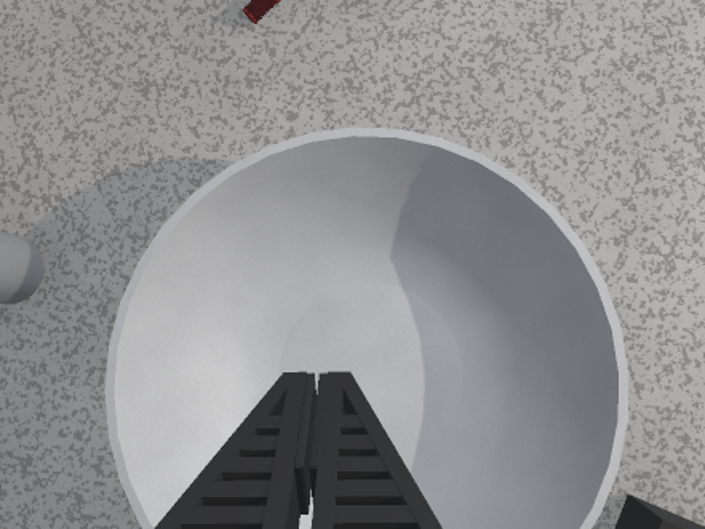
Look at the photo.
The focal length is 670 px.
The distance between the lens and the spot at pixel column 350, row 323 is 0.254 m.
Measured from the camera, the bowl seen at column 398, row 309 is 0.253 m away.
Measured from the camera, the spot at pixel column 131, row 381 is 0.222 m away.
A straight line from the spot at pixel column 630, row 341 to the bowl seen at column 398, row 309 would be 0.088 m long.
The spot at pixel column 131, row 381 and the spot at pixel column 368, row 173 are 0.106 m apart.
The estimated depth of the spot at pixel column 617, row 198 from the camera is 0.254 m.
